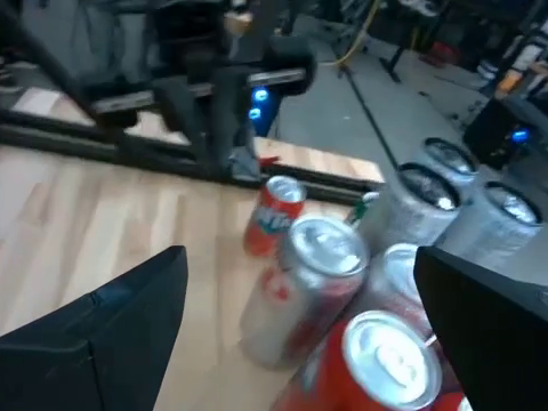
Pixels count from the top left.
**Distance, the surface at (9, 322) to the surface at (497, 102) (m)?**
3.6 m

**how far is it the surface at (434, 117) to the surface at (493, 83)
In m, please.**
1.0 m

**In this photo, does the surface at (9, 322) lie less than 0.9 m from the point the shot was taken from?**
yes

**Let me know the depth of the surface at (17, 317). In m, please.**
0.4 m

